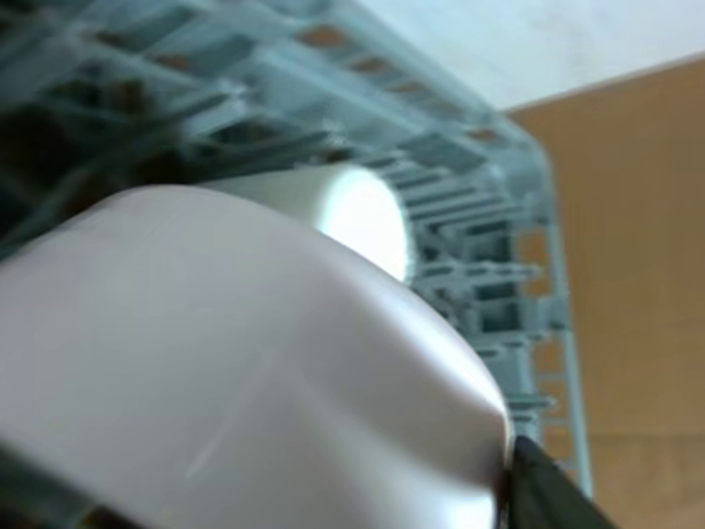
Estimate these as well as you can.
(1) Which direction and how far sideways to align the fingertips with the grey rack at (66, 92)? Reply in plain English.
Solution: I'd say 12.7 centimeters to the left.
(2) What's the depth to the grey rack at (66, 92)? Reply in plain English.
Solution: That's 20.7 centimeters.
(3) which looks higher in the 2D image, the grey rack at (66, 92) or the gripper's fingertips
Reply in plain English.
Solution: In the 2D image, the grey rack at (66, 92) appears higher than the gripper's fingertips.
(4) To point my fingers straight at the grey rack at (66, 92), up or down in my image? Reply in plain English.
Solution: Up, toward the grey rack at (66, 92).
